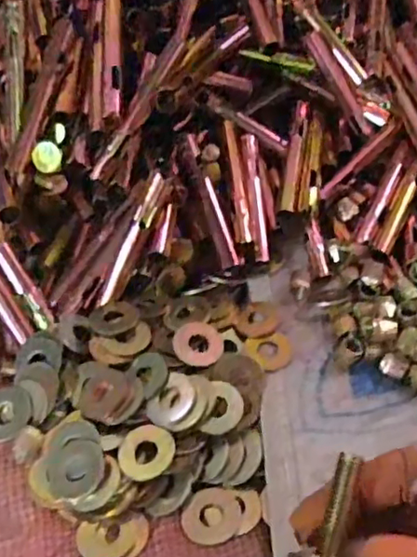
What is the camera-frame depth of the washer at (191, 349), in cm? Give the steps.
Opposite edges: (171, 344), (223, 344)
Real size across the line of sight ~ 2.6 cm
Size in pixels = 223 - 171 = 52 px
Focal length ~ 600 px
Distance from the camera = focal length * real size / size in pixels = 600 * 2.6 / 52 = 30.0 cm
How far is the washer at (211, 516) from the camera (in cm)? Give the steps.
Opposite edges: (180, 516), (242, 516)
Real size across the line of sight ~ 2.6 cm
Size in pixels = 242 - 180 = 62 px
Distance from the camera = focal length * real size / size in pixels = 600 * 2.6 / 62 = 25.2 cm
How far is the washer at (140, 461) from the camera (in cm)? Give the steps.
Opposite edges: (117, 453), (175, 452)
Real size across the line of sight ~ 2.6 cm
Size in pixels = sqrt((175 - 117)**2 + (453 - 452)**2) = 58 px
Distance from the camera = focal length * real size / size in pixels = 600 * 2.6 / 58 = 26.9 cm
